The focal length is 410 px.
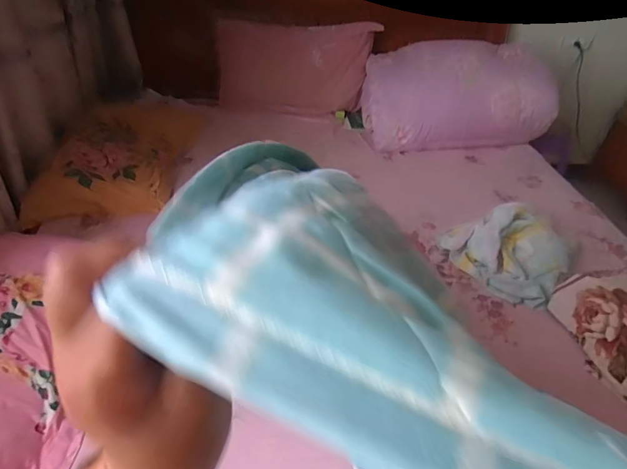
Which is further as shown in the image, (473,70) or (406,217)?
(473,70)

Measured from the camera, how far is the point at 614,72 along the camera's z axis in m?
2.128

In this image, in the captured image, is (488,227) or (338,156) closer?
(488,227)

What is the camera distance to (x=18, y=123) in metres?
1.098

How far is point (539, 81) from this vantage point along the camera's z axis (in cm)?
141.7

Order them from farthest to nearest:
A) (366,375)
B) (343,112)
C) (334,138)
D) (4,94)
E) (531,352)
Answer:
(343,112), (334,138), (4,94), (531,352), (366,375)

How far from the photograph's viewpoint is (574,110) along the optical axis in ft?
6.447

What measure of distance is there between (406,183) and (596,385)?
840 mm

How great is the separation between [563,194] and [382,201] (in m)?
0.616

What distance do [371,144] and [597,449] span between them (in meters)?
1.519

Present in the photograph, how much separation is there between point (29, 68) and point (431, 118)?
127.3 cm

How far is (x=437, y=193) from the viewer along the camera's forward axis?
140.2cm

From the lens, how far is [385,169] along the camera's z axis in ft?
4.960

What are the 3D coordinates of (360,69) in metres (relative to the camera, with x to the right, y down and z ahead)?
(0.197, -0.699, 1.722)

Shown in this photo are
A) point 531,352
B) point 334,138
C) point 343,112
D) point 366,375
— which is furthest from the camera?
point 343,112

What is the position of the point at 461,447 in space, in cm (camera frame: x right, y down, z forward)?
(4.4, 6.3, 12.0)

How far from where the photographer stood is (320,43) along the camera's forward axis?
5.613ft

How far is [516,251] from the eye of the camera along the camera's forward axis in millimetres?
1083

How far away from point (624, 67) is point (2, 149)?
270.2cm

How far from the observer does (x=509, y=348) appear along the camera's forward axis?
905 mm

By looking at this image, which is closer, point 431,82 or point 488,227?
point 488,227

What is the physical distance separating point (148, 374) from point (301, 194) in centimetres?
10.6

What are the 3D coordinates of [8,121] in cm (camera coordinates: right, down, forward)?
(-79.2, -29.3, 105.7)
